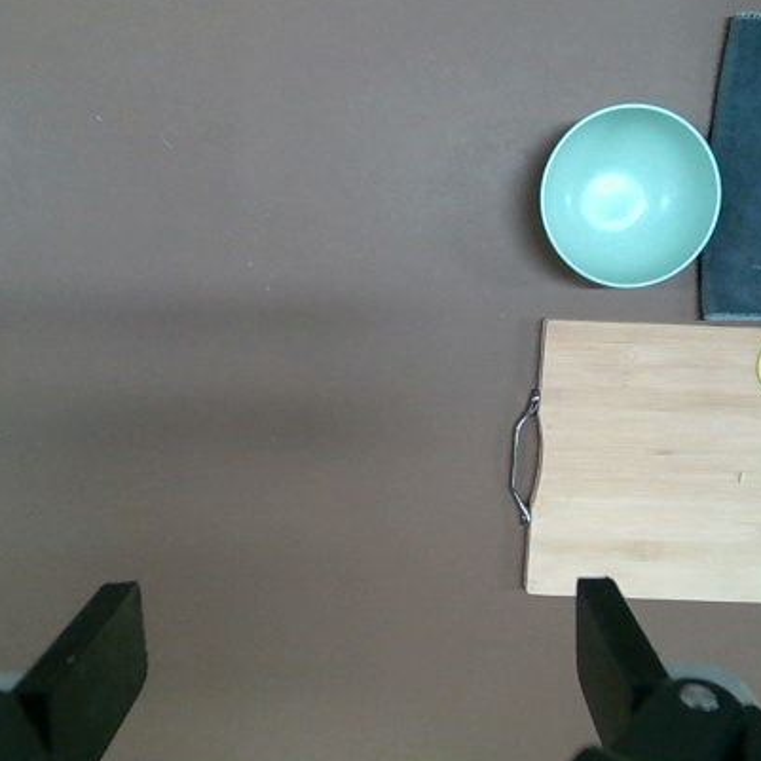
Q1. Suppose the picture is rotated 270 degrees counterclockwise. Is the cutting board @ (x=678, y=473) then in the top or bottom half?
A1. bottom

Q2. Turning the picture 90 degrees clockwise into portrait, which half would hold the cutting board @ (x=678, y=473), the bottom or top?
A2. bottom

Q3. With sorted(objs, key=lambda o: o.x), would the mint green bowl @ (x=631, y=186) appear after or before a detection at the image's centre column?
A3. after

